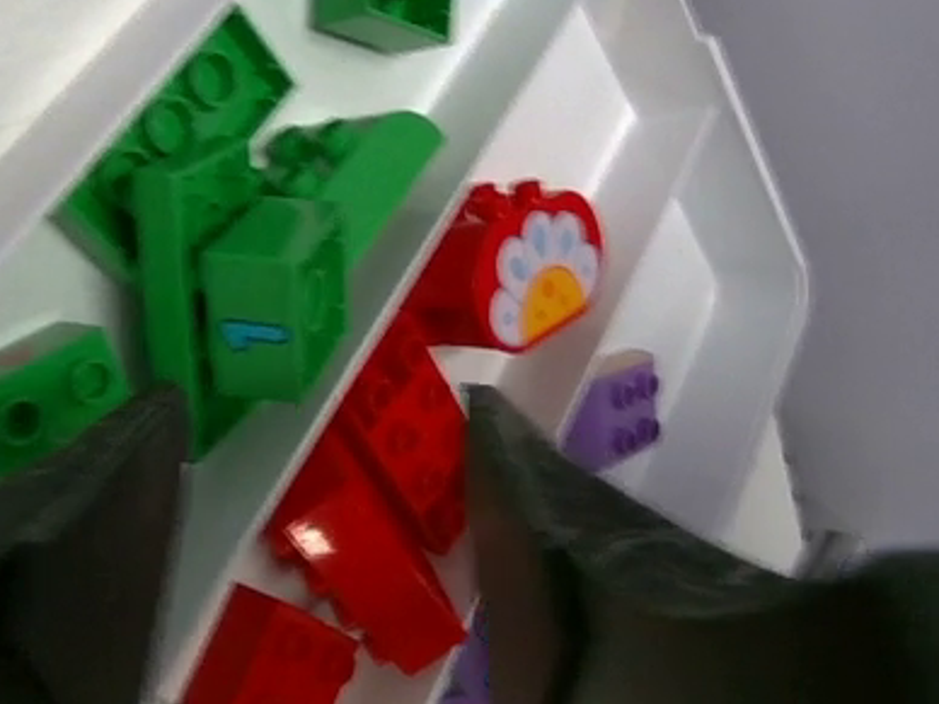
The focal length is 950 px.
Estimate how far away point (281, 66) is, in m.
0.223
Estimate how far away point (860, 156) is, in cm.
44.2
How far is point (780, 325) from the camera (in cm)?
38.5
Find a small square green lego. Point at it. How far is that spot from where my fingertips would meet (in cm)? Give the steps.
Where the fingertips would meet: pixel (320, 404), depth ≈ 14.9 cm
Small square green lego: pixel (272, 277), depth ≈ 18.1 cm
Ahead = object depth - fingertip depth = 18.1 - 14.9 = 3.2 cm
Right of the fingertips ≈ -1.0 cm
Down from the fingertips ≈ -2.1 cm
Straight-line distance = sqrt(ahead^2 + right^2 + down^2) = sqrt(3.2^2 + (-1.0)^2 + (-2.1)^2) = 4.0 cm
